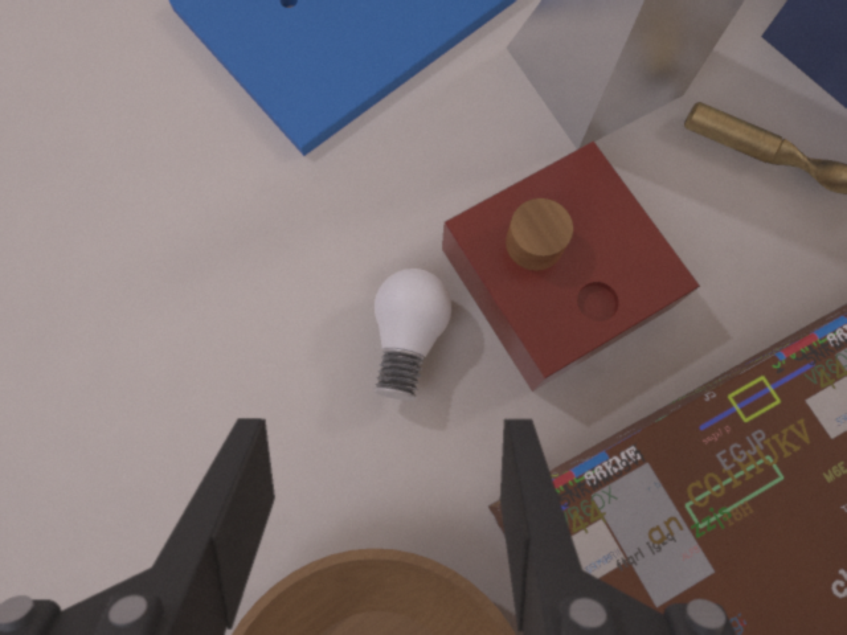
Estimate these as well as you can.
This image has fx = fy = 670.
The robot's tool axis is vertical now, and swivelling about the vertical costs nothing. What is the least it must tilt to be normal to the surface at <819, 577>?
About 0°
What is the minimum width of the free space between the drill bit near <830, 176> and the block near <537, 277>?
About 5 cm
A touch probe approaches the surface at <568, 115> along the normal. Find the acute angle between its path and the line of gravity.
About 90°
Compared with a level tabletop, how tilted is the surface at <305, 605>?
About 49°
